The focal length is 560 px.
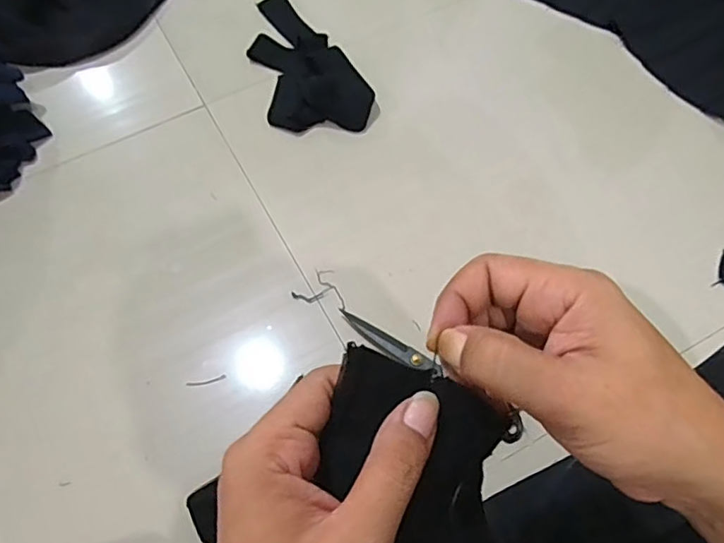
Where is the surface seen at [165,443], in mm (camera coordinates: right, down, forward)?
(-204, 179, 577)

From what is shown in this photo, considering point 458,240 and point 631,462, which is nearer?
point 631,462

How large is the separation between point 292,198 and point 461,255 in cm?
22.1

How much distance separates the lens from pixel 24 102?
0.765m

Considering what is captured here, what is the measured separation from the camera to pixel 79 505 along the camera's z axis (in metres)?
0.547

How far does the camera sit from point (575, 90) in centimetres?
76.6

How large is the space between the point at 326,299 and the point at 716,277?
1.463 ft

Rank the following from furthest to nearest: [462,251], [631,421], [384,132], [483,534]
[384,132], [462,251], [483,534], [631,421]

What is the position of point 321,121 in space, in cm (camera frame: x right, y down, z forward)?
(-5.3, -19.7, 76.1)

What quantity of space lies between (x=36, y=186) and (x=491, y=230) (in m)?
0.581

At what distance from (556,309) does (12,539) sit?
0.570m

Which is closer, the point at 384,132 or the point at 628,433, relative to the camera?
the point at 628,433

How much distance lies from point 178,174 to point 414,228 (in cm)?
31.2

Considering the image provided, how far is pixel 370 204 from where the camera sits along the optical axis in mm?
709

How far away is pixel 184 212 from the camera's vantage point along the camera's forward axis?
2.346ft

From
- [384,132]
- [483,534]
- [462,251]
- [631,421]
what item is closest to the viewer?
[631,421]

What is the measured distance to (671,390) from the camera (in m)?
0.213

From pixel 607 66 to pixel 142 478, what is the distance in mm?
779

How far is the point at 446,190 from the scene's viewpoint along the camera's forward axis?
2.335 ft

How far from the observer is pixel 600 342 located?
0.222 m

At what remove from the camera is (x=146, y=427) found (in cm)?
58.4

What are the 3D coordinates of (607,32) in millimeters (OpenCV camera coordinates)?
(343, -333, 808)
